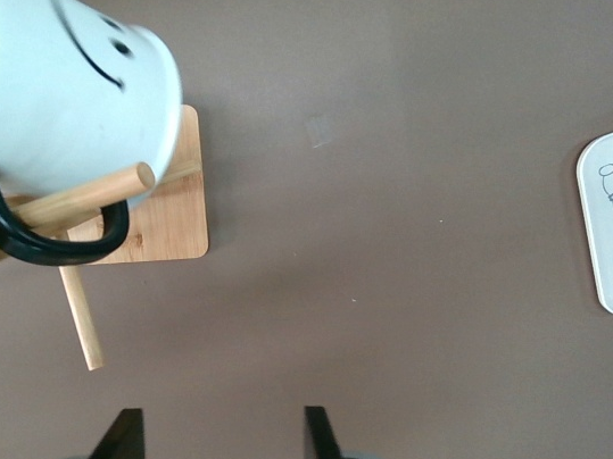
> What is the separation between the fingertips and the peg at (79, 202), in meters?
0.098
